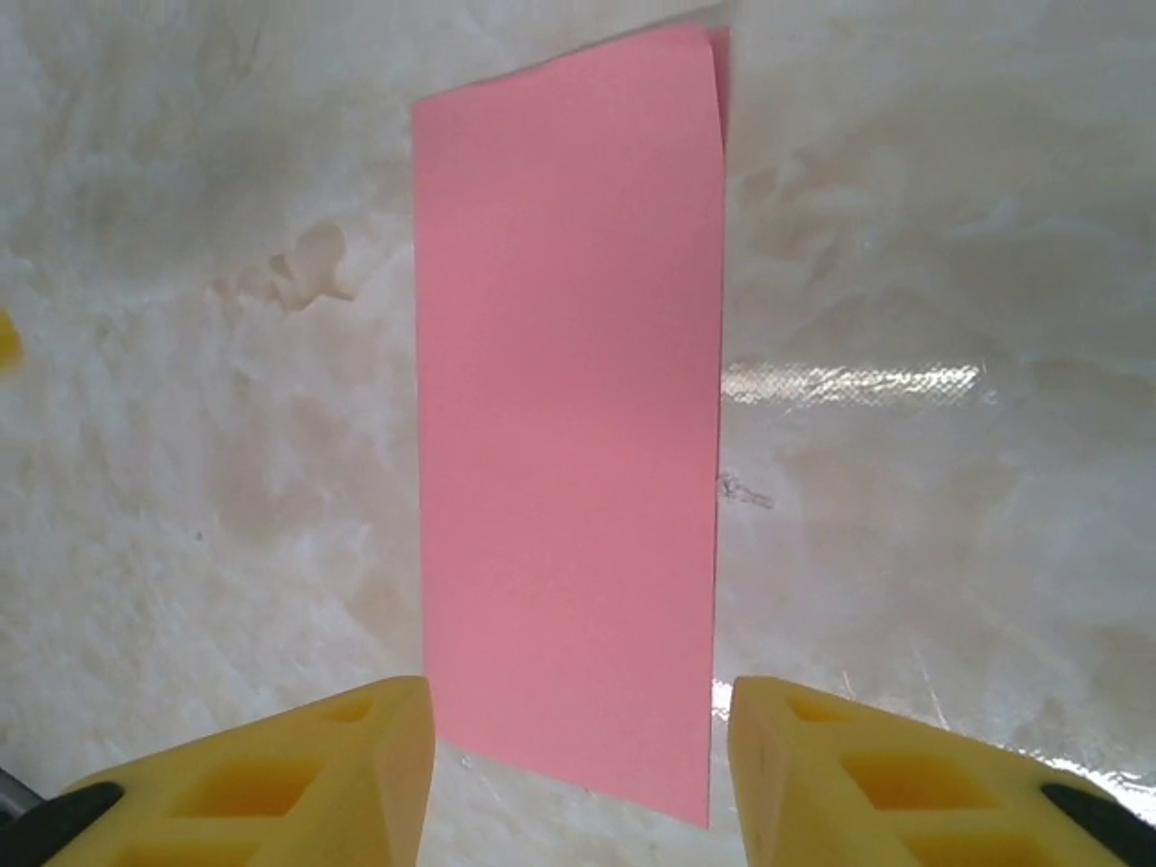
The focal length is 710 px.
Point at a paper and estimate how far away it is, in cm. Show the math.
Pixel: (569, 434)
Edge pixels: (552, 775), (572, 54)
Size in the image = √((572 − 552)² + (775 − 54)²) = 721 px
True size ≈ 19.3 cm
Distance from the camera = focal length × true size ÷ size in the image = 710 × 19.3 ÷ 721 = 19.0 cm
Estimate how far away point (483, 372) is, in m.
0.201
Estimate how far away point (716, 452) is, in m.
0.166
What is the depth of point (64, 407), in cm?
34.2
